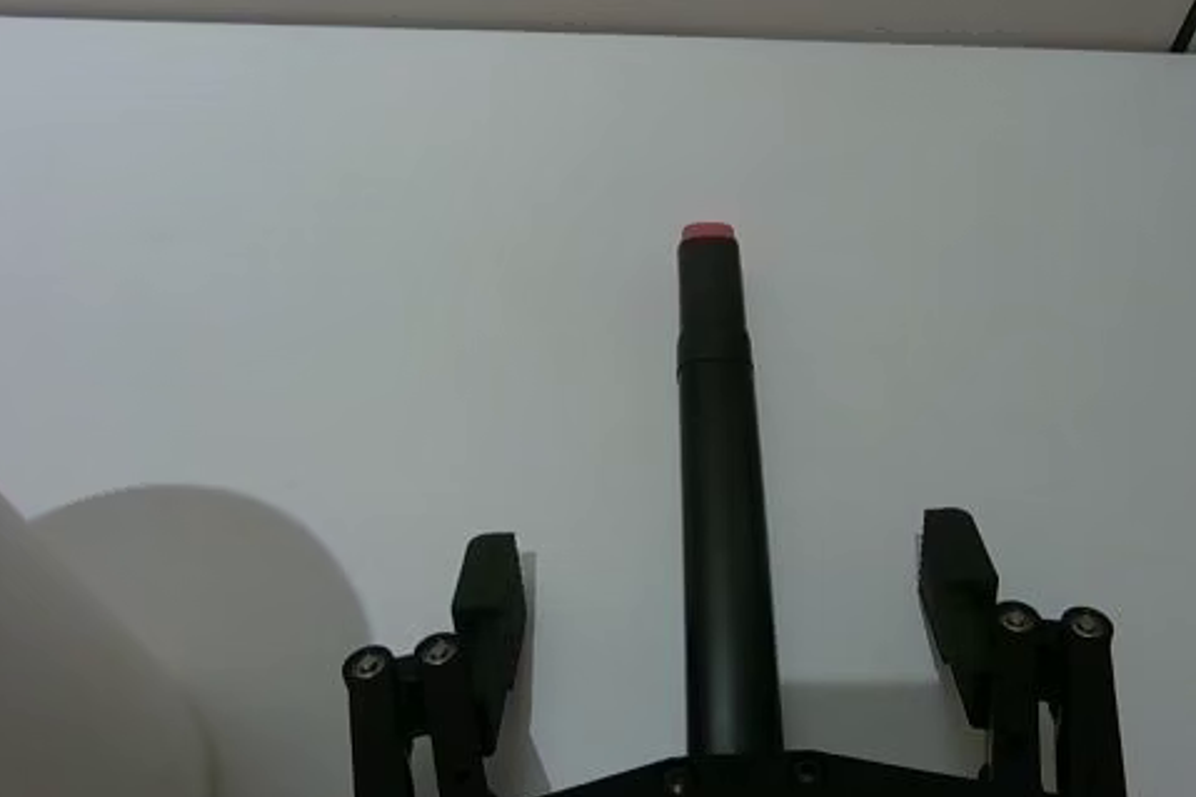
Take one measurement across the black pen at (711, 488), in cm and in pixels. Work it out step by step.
True size ~ 1.5 cm
Edges: (681, 490), (761, 487)
Apparent size = sqrt((761 - 681)**2 + (490 - 487)**2) = 80 px
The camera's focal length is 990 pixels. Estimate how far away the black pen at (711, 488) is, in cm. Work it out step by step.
Depth = focal length * true size / apparent size = 990 * 1.5 / 80 = 18.6 cm
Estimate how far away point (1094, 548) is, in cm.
19.5
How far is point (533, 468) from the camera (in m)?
0.201
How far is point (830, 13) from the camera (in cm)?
27.0
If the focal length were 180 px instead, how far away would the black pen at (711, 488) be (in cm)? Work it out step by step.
Depth = focal length * true size / apparent size = 180 * 1.5 / 80 = 3.4 cm
